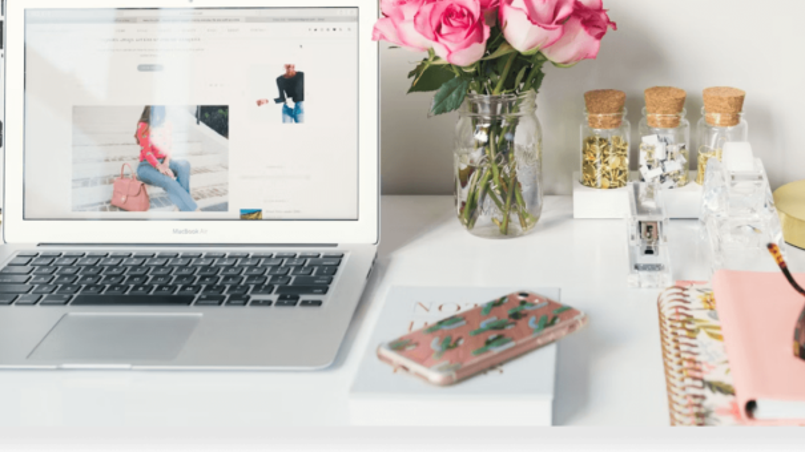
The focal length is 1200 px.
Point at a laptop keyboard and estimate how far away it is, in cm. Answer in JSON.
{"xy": [164, 279], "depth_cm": 90.9}
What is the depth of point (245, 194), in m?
0.992
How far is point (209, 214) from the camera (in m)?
0.990
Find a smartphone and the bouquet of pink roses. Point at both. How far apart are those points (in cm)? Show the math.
Smartphone: pixel (482, 337), depth ≈ 77.6 cm
Bouquet of pink roses: pixel (492, 60), depth ≈ 100.2 cm
Offset in the image plane ≈ 18.9 cm
Depth offset = 100.2 - 77.6 = 22.6 cm
Straight-line distance = √(offset in the image plane² + depth offset²) = √(18.9² + 22.6²) = 29.5 cm
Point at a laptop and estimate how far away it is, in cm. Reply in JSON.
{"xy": [174, 185], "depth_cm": 99.1}
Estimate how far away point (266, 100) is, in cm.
99.2
